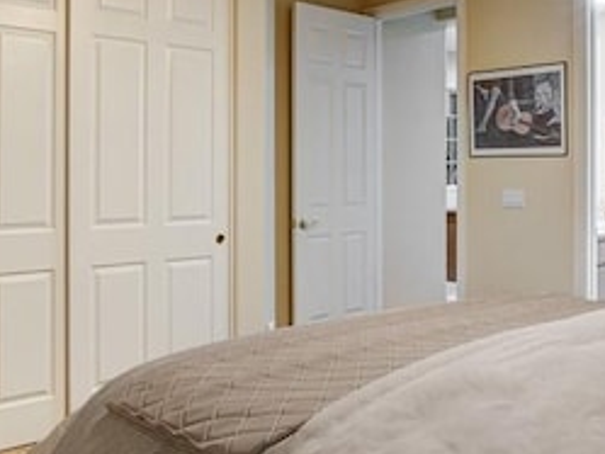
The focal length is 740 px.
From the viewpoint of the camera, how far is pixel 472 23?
14.6ft

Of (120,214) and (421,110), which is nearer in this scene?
(120,214)

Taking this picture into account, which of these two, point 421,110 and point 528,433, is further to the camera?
point 421,110

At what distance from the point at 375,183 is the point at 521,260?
1.19 meters

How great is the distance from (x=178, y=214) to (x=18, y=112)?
88 cm

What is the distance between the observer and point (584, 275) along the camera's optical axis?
4003 mm

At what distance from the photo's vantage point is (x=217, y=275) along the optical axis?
12.4ft

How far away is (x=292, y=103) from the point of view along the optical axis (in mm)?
4570

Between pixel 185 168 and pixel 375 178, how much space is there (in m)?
1.75

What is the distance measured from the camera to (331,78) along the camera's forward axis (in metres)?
4.74

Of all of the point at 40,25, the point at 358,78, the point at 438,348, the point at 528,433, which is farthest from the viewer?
the point at 358,78

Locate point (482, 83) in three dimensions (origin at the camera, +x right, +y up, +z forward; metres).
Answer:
(1.09, 0.87, 4.40)

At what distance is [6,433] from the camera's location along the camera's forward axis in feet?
10.6

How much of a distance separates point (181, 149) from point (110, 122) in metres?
0.37

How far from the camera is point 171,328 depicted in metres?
3.66

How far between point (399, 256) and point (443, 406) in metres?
4.11

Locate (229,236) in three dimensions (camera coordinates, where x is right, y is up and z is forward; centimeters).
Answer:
(-37, -4, 382)

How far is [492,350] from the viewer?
143cm

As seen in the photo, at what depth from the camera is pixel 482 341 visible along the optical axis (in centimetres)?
157

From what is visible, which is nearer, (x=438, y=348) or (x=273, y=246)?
(x=438, y=348)

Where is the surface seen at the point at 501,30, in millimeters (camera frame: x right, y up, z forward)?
(1186, 1174, 4294)

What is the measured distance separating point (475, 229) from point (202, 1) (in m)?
2.10

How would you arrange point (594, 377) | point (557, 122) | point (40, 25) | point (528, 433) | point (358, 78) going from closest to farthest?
point (528, 433), point (594, 377), point (40, 25), point (557, 122), point (358, 78)
